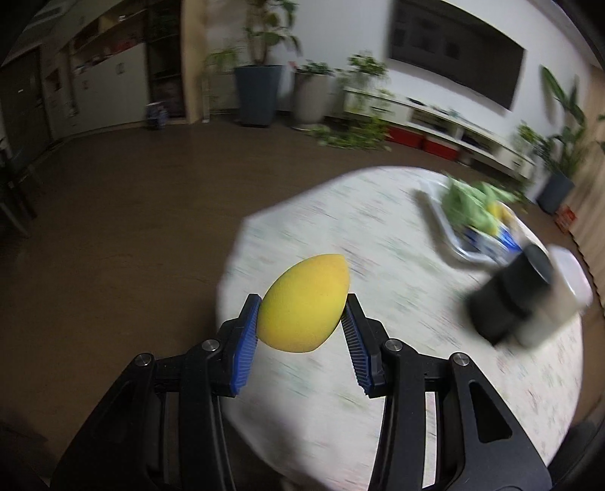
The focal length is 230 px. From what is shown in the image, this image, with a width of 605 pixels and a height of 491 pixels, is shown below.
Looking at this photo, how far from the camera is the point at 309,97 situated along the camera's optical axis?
4.884 feet

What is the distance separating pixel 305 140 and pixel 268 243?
1.50 m

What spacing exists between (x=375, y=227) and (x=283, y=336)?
0.851 feet

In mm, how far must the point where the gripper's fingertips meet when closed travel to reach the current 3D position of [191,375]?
80

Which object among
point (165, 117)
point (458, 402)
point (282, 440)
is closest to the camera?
point (458, 402)

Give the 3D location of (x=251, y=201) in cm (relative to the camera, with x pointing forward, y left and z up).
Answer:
(107.6, 23.4, 19.0)

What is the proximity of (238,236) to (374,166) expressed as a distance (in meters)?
1.00

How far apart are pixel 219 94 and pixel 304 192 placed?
153.4 cm

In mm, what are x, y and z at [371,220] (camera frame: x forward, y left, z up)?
(332, -104, 31)

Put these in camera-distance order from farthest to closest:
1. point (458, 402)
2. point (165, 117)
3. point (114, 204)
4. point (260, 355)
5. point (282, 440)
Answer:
point (165, 117) → point (114, 204) → point (260, 355) → point (282, 440) → point (458, 402)

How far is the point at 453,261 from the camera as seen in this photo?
28.9 centimetres

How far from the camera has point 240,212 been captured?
1.02 meters

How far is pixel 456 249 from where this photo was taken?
26.8cm

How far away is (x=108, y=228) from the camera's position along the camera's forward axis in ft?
2.90

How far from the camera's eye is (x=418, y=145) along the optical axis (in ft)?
5.69

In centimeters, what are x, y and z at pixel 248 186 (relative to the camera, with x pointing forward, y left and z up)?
(116.3, 27.1, 28.8)

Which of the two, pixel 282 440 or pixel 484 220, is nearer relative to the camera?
pixel 282 440

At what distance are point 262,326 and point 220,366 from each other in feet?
0.11

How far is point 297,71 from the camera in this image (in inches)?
54.27

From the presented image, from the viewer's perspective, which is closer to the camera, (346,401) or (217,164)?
(346,401)

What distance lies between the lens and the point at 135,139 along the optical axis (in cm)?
163.7

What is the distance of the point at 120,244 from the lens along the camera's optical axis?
83.0 centimetres

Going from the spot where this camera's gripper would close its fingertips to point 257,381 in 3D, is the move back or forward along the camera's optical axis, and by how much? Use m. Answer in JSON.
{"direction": "forward", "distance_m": 0.048}

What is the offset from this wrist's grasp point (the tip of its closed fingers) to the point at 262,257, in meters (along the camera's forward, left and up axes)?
(0.145, 0.046, 0.016)

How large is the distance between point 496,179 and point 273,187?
2.19m

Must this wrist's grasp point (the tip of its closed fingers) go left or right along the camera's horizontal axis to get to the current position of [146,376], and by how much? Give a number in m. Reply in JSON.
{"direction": "left", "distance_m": 0.050}

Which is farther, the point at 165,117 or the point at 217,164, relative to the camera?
the point at 165,117
